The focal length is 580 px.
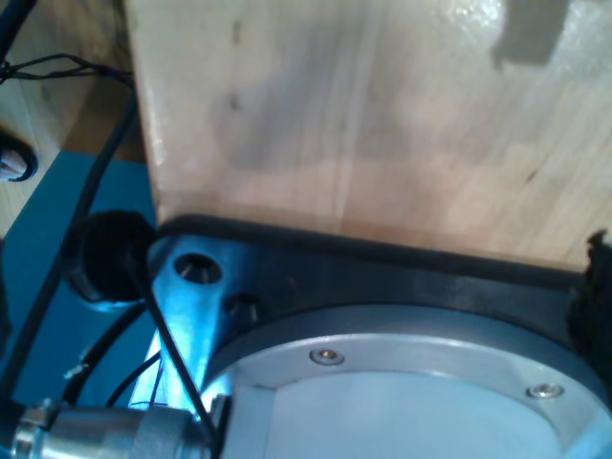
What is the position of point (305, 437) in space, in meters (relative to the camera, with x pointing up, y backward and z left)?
(-0.047, -0.135, 0.000)

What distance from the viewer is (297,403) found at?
0.143 metres

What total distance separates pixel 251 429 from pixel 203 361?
25 mm

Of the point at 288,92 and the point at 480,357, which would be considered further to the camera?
the point at 480,357

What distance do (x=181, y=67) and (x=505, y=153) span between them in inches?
2.43

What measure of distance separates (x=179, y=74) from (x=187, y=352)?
8.6cm

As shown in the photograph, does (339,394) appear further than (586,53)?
Yes

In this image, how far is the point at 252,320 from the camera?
0.485 feet

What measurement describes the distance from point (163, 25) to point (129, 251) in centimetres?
6.2

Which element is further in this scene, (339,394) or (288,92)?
(339,394)

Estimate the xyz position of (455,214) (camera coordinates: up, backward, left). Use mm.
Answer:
(4, -122, -32)

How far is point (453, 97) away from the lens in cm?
10.2

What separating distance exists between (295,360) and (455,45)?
0.084m

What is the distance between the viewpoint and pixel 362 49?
0.098 metres

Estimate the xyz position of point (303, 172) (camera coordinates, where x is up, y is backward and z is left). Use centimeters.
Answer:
(1.2, -11.9, 0.0)

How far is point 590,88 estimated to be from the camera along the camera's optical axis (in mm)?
99

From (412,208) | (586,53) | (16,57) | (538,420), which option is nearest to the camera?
(586,53)

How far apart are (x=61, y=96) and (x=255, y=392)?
46.04 inches

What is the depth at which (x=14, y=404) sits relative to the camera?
0.160 m

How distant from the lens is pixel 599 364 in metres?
0.125

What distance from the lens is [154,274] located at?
0.464ft

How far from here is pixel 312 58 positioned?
0.100 metres

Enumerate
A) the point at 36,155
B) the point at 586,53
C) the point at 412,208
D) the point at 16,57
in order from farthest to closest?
the point at 36,155, the point at 16,57, the point at 412,208, the point at 586,53
